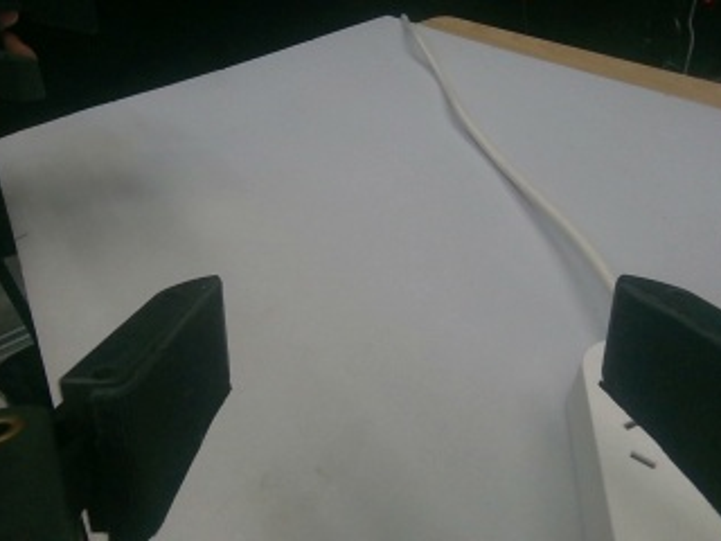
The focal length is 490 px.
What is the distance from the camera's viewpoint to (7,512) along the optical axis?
0.045 metres

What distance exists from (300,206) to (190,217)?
79 mm

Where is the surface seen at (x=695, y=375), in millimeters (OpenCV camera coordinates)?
(51, 16, 75)

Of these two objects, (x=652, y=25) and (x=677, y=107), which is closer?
(x=677, y=107)

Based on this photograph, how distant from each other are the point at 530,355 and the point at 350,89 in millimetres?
354

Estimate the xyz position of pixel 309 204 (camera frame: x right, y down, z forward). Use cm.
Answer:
(-3.6, -4.7, 34.6)

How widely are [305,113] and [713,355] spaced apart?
1.420ft

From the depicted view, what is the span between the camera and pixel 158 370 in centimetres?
6.7

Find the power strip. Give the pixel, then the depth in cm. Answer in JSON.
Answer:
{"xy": [632, 474], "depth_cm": 15.7}

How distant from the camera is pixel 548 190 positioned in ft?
1.081

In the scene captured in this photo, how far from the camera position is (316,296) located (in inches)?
10.87

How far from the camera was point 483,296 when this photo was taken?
0.264 meters

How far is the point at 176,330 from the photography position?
73 millimetres

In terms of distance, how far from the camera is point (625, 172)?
33.7cm

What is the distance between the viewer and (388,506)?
0.614 feet

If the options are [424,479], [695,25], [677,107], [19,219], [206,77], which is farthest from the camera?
[695,25]

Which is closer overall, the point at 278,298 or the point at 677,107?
the point at 278,298

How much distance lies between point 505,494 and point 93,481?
0.541ft
